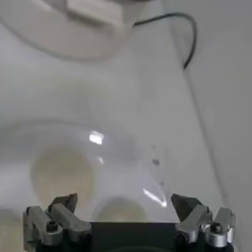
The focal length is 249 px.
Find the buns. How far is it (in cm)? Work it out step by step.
Location: (63, 173)
Endpoints: (31, 175), (94, 177)
Span in the image = √((94 − 31)² + (177 − 175)²) = 63 px
Real span ≈ 8.5 cm
Distance from the camera = focal length × real span ÷ span in the image = 249 × 8.5 ÷ 63 = 33.6 cm
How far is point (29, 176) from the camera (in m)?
0.312
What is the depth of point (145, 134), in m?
0.422
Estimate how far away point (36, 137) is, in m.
0.326
